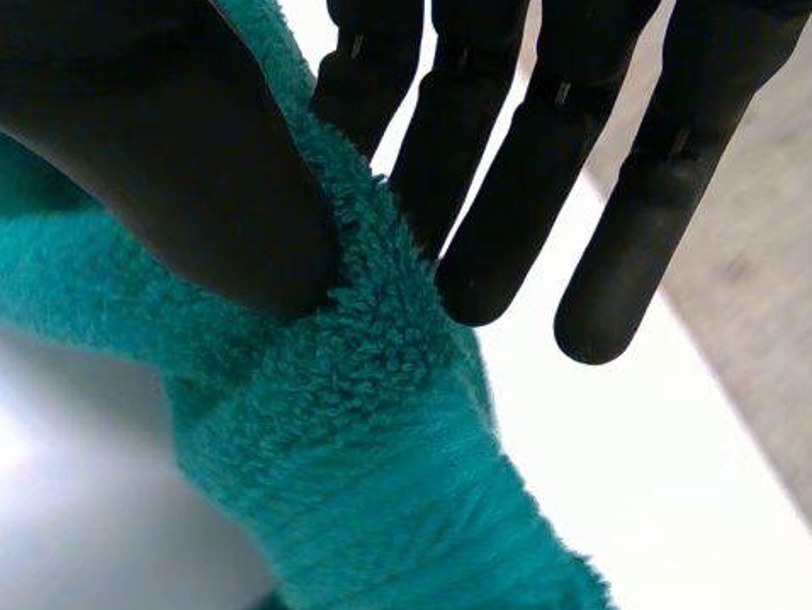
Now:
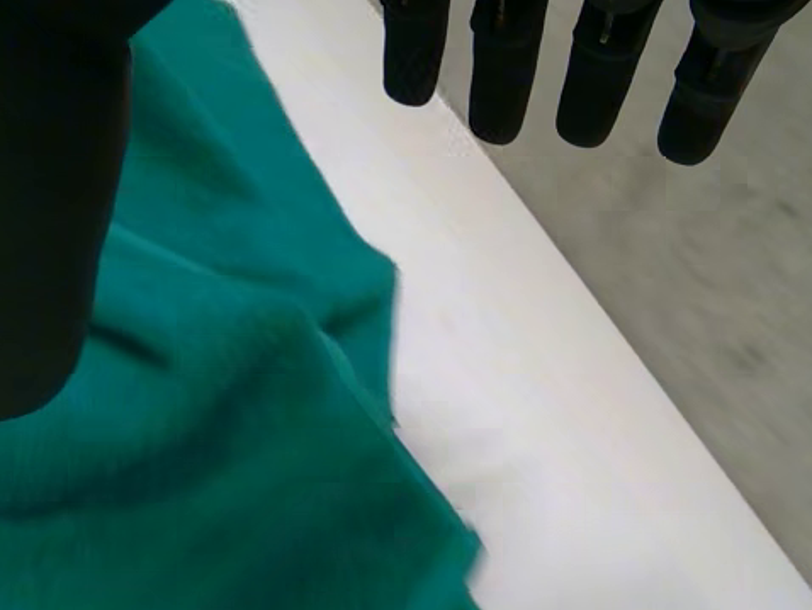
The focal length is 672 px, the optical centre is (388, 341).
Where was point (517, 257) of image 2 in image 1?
hidden
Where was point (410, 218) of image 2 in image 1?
hidden
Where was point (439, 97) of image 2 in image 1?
hidden
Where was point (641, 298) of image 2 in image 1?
hidden
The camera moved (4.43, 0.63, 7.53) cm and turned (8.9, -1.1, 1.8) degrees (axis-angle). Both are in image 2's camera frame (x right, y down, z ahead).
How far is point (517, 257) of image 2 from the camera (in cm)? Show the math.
In image 1: hidden, so can't triangulate
Depth by eye ≈ 57.3 cm
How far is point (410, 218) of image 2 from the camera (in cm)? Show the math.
In image 1: hidden, so can't triangulate
Depth by eye ≈ 49.1 cm
